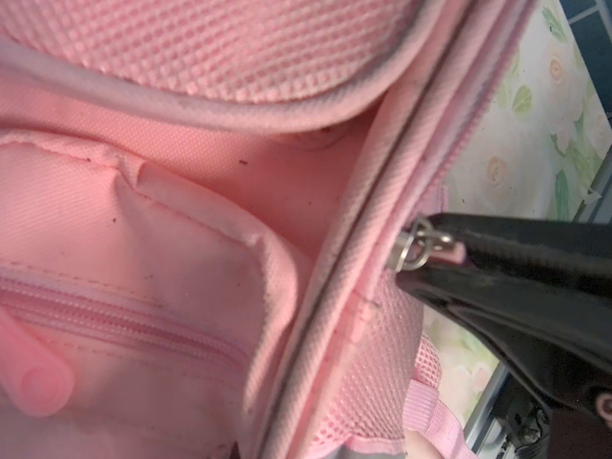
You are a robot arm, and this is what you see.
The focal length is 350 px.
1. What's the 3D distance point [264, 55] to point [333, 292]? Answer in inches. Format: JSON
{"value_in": 1.9}
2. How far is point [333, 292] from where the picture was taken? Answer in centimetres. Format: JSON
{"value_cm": 8.0}
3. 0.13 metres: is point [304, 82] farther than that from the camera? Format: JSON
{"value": false}
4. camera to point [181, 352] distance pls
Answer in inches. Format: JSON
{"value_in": 4.2}
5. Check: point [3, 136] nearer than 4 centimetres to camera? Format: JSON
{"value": false}
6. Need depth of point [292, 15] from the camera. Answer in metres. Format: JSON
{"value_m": 0.067}
